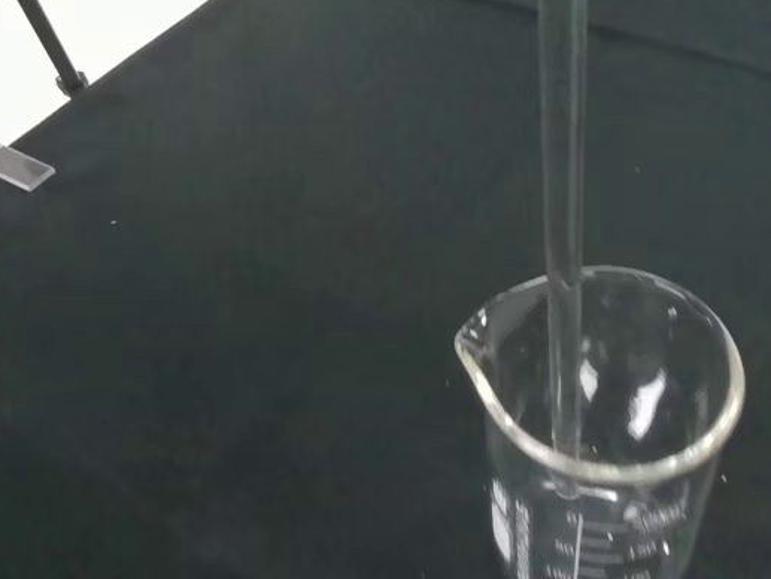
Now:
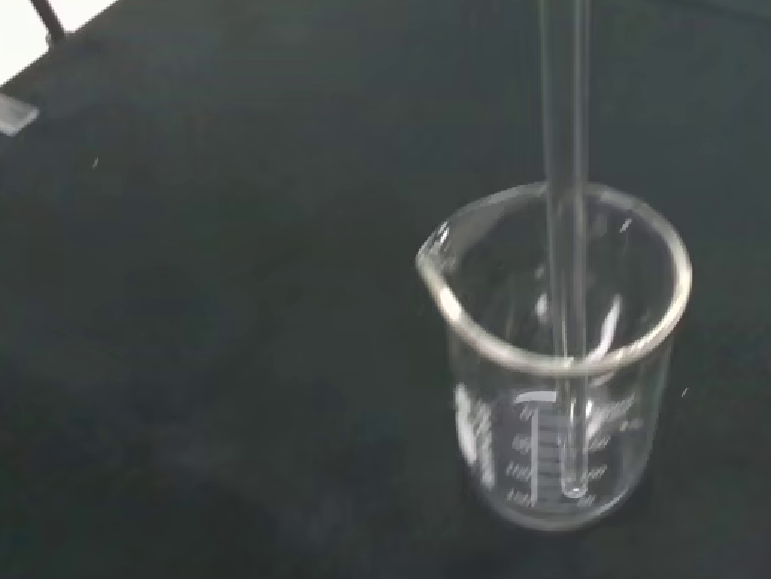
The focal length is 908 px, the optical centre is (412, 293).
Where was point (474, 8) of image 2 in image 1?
[498, 68]
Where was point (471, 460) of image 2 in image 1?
[507, 556]
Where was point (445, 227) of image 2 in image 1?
[482, 313]
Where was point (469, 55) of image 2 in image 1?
[492, 117]
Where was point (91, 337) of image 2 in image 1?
[104, 410]
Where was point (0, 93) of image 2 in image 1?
[16, 147]
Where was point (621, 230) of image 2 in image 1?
[668, 319]
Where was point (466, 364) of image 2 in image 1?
[505, 463]
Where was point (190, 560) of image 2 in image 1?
out of view
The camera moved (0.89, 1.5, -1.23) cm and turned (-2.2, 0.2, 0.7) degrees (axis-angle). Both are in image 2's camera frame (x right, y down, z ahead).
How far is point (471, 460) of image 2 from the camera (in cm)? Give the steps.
Match in image 1: (507, 556)
Lens distortion: small
Without the rotation = (507, 556) rotated by (2.2, -0.2, -0.7) degrees = (506, 517)
Parallax in y = 517 - 460 = 57 px
Pixels from centre = 517 - 293 = 224 px
Depth = (focal length * move down - pixels from centre * move ahead) / parallax = (908 * 1.5 - 224 * (-1.23)) / 57 = (1362 - (-275.52)) / 57 = 1637.52 / 57 = 28.7 cm
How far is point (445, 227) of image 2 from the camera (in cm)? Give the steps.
Match in image 1: (482, 313)
Lens distortion: small
Without the rotation = (482, 313) rotated by (2.2, -0.2, -0.7) degrees = (479, 277)
Parallax in y = 277 - 227 = 50 px
Pixels from centre = 277 - 293 = -16 px
Depth = (focal length * move down - pixels from centre * move ahead) / parallax = (908 * 1.5 - (-16) * (-1.23)) / 50 = (1362 - 19.68) / 50 = 1342.32 / 50 = 26.8 cm
